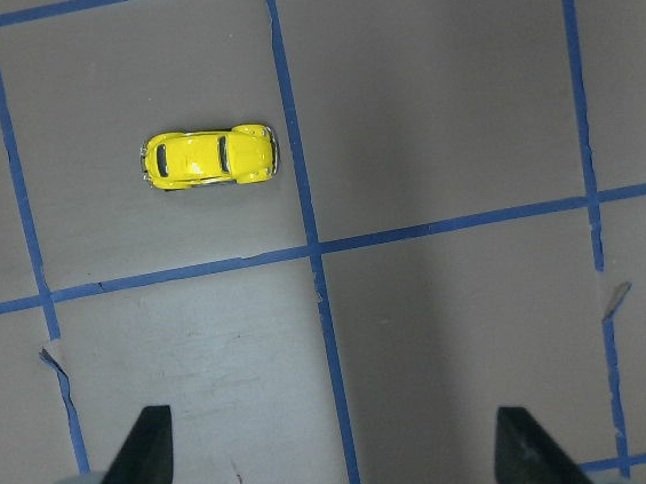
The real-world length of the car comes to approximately 113 mm.
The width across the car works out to 40 mm.
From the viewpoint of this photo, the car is 421 mm away.
